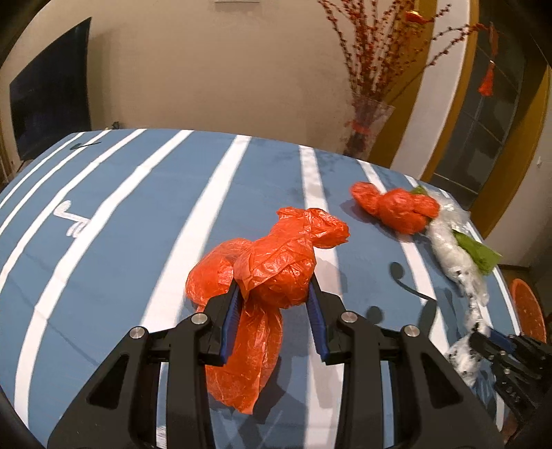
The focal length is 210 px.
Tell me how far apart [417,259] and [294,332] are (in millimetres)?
194

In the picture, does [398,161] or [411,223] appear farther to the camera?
[398,161]

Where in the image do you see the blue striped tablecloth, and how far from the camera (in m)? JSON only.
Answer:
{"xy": [137, 215], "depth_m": 0.208}

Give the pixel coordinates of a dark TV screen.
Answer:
(51, 92)

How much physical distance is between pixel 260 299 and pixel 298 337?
0.070 meters

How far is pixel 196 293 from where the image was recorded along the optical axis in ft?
0.415

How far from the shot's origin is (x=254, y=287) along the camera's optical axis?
3.77 inches

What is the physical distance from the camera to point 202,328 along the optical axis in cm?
6.8

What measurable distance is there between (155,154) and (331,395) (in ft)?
1.328

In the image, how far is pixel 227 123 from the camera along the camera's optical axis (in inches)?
30.96

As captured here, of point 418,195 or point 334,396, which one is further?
point 418,195

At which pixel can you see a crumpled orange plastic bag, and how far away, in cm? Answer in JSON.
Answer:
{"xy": [276, 262], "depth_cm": 10.0}

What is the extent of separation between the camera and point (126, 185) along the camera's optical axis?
24.3cm

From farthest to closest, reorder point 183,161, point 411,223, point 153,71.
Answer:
point 153,71
point 183,161
point 411,223

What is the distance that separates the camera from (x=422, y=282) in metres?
0.204

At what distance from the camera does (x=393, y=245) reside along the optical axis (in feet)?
0.798

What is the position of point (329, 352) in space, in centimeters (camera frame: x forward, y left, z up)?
(6.0, -1.8, -4.3)

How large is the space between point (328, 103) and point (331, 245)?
761 millimetres

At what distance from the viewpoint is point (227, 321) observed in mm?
75

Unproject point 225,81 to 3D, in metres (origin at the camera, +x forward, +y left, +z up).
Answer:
(0.667, 0.190, 0.547)
